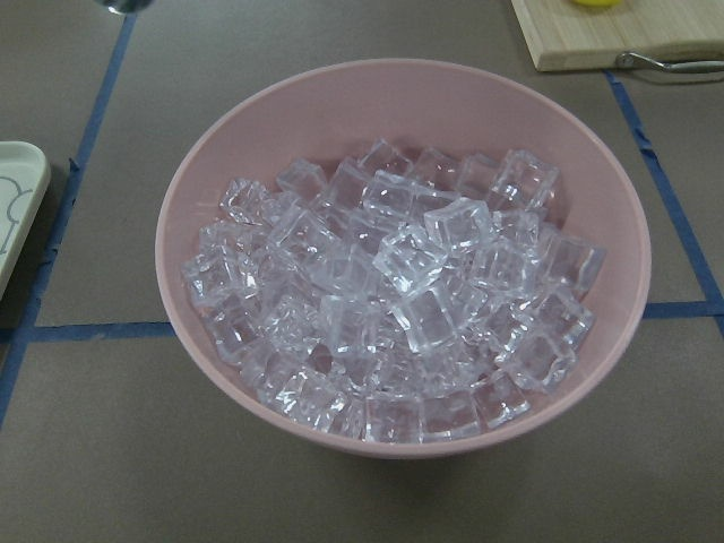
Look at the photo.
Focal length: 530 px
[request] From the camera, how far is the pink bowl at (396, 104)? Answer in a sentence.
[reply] The pink bowl at (396, 104) lies at roughly 11.4 inches from the camera.
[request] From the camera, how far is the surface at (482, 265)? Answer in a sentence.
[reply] The surface at (482, 265) lies at roughly 9.7 inches from the camera.
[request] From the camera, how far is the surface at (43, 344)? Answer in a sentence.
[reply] The surface at (43, 344) lies at roughly 11.7 inches from the camera.
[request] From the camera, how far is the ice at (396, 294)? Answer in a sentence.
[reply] The ice at (396, 294) lies at roughly 9.6 inches from the camera.
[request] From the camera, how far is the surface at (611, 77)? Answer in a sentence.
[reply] The surface at (611, 77) lies at roughly 16.3 inches from the camera.
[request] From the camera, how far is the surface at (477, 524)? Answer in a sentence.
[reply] The surface at (477, 524) lies at roughly 9.7 inches from the camera.
